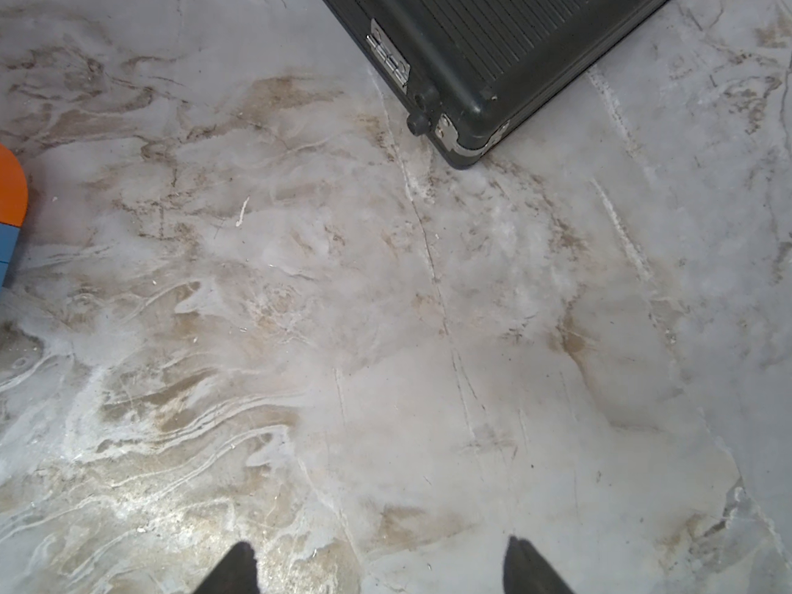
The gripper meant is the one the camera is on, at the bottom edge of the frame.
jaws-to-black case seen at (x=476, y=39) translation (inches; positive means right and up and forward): 1.7, 4.6, 6.9
